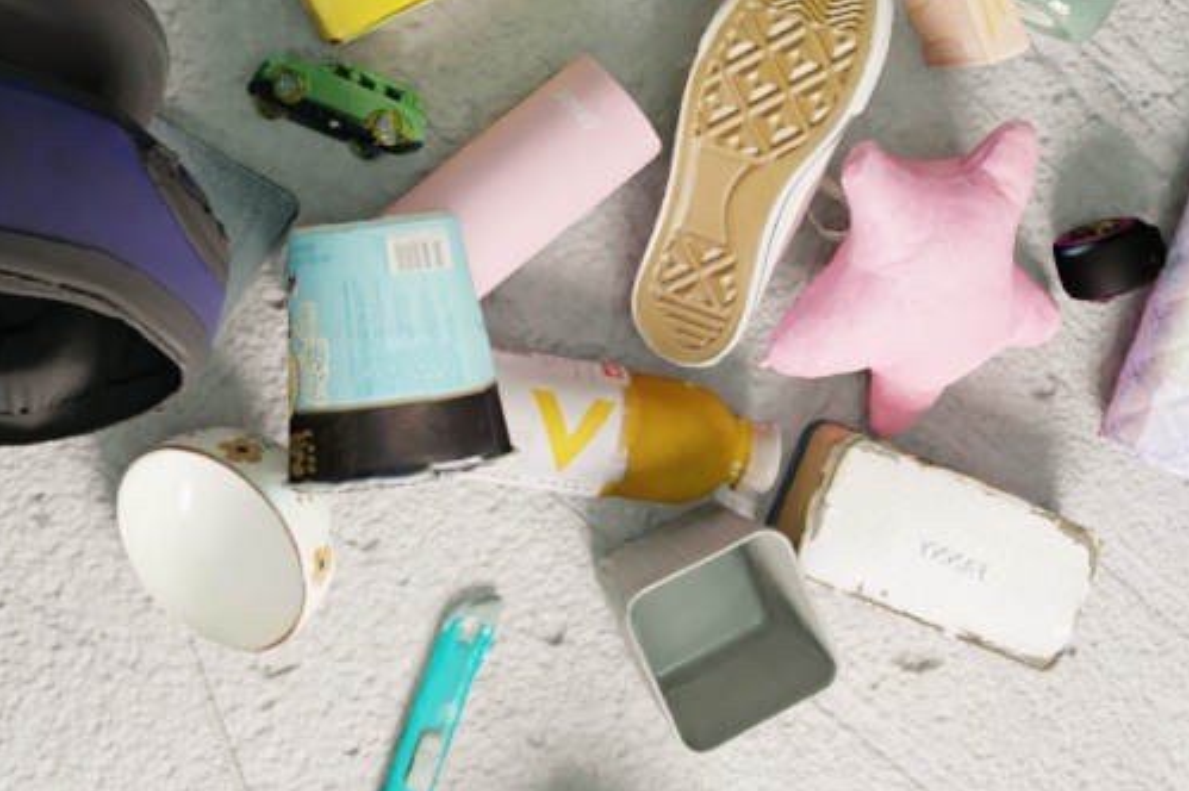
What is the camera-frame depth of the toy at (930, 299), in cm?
114.6
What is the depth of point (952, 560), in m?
1.145
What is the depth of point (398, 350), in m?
0.961
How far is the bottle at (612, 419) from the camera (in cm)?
112.2
